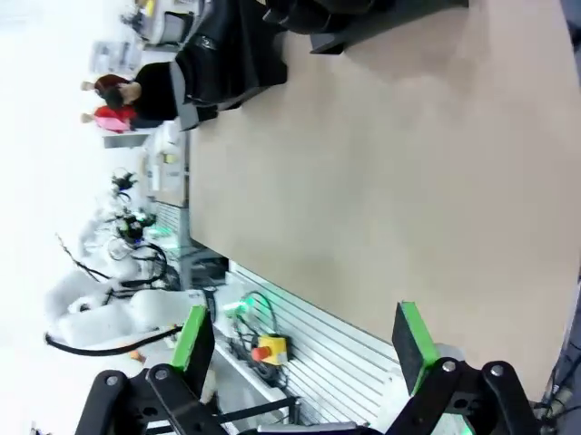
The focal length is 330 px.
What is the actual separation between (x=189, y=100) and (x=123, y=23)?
4786 millimetres

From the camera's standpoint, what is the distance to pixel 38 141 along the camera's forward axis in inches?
141.28

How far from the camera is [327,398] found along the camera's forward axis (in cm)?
72.6

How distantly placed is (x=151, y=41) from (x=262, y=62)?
12.807 feet

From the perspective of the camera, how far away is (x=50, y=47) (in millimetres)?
3341

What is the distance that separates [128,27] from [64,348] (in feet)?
16.408

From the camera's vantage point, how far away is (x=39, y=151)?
3.624 metres

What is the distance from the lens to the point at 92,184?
4181 millimetres

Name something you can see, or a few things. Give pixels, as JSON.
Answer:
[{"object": "stands", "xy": [381, 27]}]

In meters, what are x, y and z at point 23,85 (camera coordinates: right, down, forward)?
(-3.837, -1.974, 3.248)

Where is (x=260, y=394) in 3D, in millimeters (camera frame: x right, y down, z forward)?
(-97, 534, 924)

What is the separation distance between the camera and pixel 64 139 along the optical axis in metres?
3.834

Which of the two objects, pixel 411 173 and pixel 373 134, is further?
pixel 373 134

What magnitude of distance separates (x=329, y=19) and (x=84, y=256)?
205.1 centimetres

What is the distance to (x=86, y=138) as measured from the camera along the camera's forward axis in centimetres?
403.1

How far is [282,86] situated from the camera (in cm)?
60.2

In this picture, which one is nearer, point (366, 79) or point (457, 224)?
point (457, 224)

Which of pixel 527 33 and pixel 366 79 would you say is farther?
pixel 366 79
